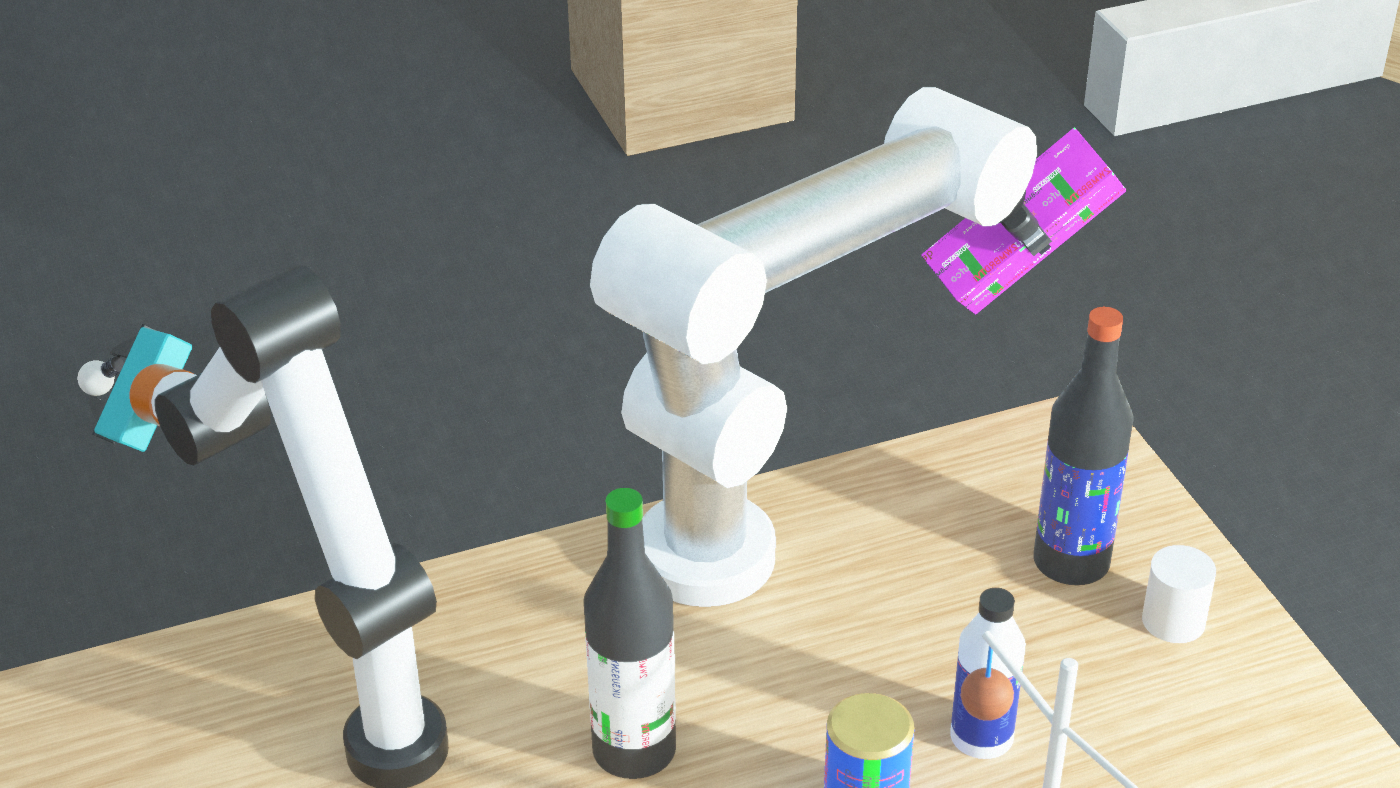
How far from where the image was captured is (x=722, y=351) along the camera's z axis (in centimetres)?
187.0

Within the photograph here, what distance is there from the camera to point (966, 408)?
3.434 meters

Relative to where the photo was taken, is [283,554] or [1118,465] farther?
[283,554]

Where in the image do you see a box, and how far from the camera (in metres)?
[1056, 208], 2.296 metres

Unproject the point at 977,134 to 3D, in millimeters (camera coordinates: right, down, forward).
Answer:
(268, -251, 2069)

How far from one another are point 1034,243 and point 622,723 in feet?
2.417

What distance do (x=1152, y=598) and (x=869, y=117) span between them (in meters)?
2.211

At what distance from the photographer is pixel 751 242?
6.180 feet

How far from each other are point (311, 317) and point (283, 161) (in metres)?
2.392

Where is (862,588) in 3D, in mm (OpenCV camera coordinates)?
(159, 190, 2090)

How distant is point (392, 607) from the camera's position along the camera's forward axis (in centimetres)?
178.1

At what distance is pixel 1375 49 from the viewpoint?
4151 mm

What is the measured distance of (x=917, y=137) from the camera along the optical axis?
2064 mm

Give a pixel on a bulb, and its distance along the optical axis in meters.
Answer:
(99, 375), 2.091 meters

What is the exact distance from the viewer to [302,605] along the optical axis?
2078mm

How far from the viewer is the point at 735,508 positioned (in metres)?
2.043

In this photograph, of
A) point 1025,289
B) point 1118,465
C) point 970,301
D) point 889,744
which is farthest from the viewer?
point 1025,289

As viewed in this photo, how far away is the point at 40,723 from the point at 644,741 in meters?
0.562

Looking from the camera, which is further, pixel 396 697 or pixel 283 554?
pixel 283 554
